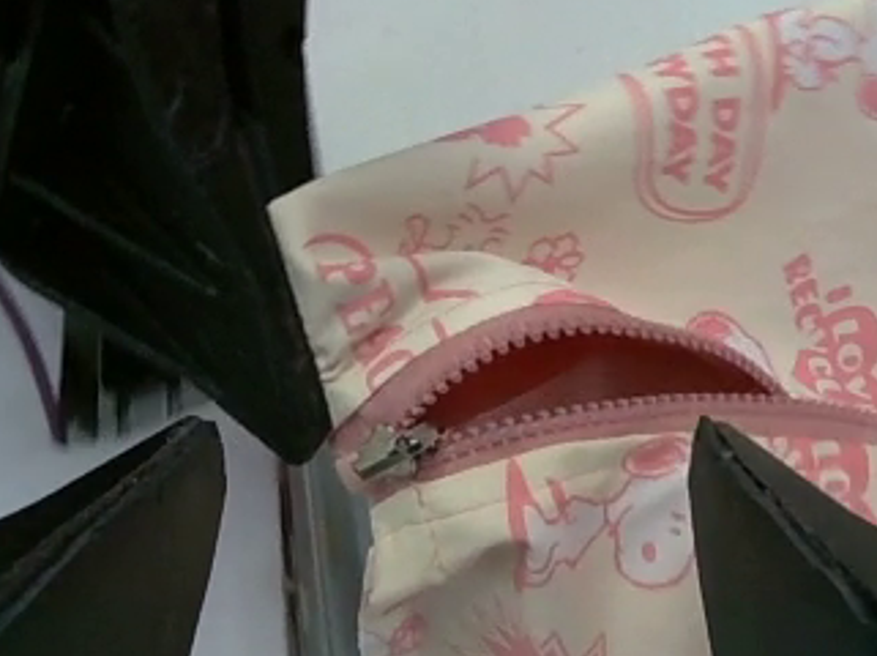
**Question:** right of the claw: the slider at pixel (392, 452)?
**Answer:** no

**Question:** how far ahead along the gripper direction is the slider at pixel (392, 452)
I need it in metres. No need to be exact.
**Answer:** 0.03

